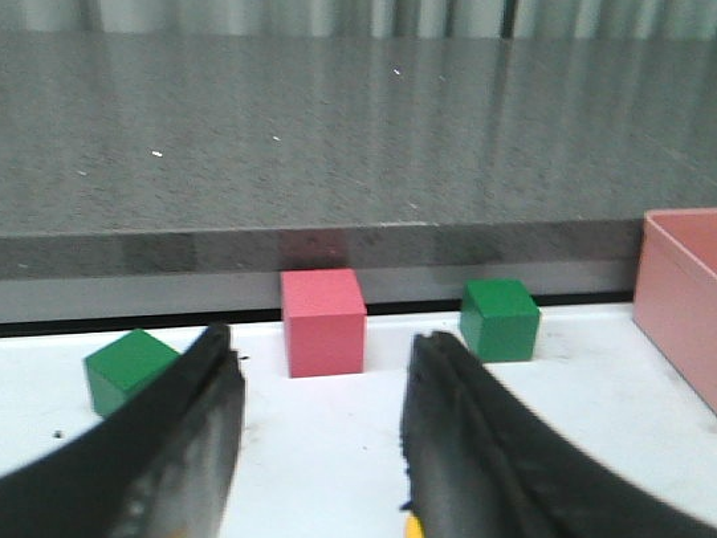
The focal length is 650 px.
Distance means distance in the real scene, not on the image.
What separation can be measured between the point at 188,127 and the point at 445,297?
1.076 feet

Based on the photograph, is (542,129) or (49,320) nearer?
(49,320)

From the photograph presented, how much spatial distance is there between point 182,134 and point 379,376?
1.102 ft

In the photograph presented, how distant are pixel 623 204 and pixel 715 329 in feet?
0.49

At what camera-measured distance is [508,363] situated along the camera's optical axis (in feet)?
1.78

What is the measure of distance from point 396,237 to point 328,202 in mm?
70

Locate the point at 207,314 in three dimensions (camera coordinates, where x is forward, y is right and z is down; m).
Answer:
(0.559, -0.130, 0.039)

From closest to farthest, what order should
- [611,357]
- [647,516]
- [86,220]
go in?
1. [647,516]
2. [86,220]
3. [611,357]

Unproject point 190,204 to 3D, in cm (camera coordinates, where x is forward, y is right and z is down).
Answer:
(54.2, -14.2, -5.4)

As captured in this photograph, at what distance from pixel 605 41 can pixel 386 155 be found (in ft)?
2.29

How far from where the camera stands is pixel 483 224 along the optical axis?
0.55 m

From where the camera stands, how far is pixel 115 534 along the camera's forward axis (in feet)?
0.20

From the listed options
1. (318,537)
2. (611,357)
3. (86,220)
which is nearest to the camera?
(318,537)

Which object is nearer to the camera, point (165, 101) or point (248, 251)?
point (248, 251)

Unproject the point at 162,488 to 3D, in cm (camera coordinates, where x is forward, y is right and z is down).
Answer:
(7.5, -2.2, 2.5)

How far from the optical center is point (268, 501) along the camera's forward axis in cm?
42.0

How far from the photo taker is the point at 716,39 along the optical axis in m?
1.21

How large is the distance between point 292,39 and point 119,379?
74.3 cm

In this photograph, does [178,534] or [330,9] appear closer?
[178,534]

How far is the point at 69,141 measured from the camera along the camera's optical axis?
633mm

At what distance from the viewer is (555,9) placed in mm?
1134

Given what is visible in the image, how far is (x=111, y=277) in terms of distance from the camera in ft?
1.71

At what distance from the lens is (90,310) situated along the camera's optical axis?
1.759 ft
